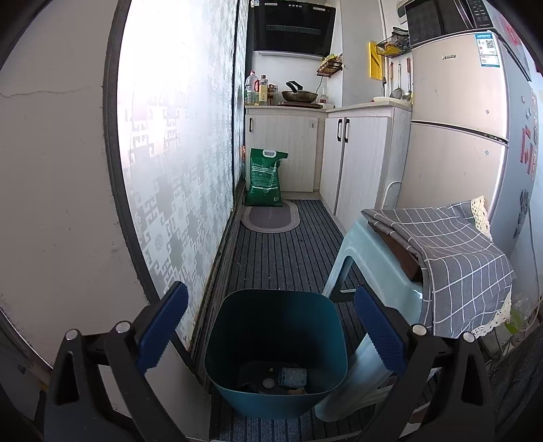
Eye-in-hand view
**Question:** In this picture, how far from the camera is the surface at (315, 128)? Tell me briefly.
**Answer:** Close to 1.386 m.

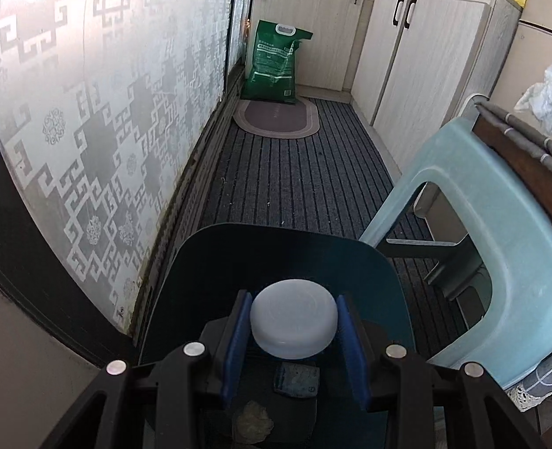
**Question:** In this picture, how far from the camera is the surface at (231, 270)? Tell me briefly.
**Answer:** Close to 0.312 m.

